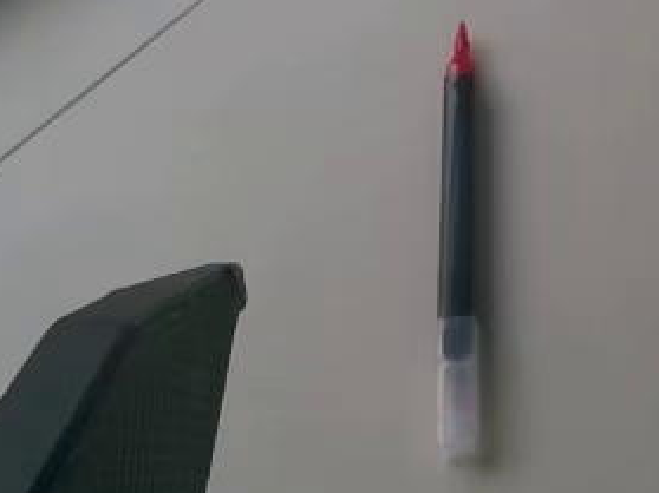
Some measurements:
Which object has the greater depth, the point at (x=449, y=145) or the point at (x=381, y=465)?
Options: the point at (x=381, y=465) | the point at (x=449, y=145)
the point at (x=449, y=145)

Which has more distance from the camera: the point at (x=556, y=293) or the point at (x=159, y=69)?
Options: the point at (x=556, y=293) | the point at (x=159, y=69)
the point at (x=159, y=69)

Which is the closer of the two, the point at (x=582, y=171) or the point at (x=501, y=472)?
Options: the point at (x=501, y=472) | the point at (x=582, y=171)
the point at (x=501, y=472)

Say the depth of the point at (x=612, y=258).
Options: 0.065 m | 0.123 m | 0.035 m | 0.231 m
0.231 m

